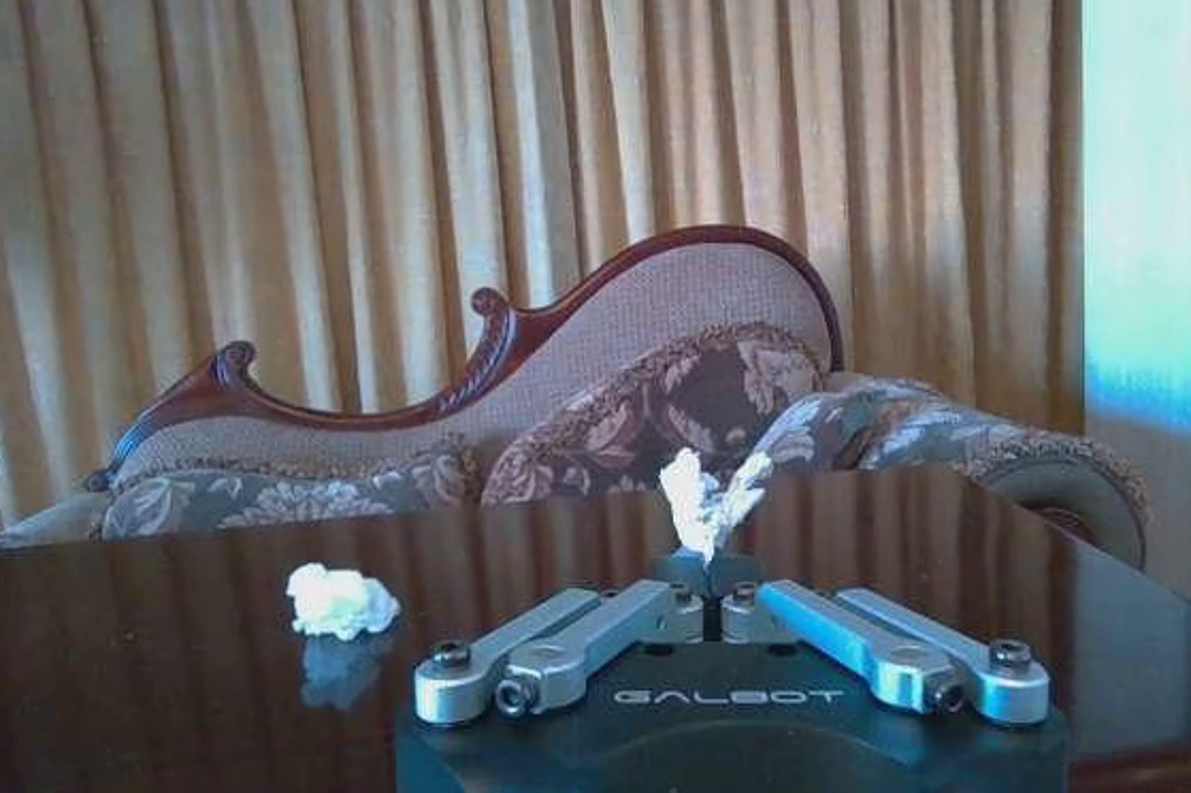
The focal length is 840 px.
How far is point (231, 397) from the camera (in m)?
1.839
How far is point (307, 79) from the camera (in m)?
2.277
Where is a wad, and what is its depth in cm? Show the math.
Location: (339, 600)
Endpoints: (289, 597), (399, 609)
Apparent span = √((399 - 289)² + (609 - 597)²) = 111 px
Physical span ≈ 6.4 cm
Depth = focal length × physical span / apparent span = 840 × 6.4 / 111 = 48.4 cm
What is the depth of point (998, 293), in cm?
260.9
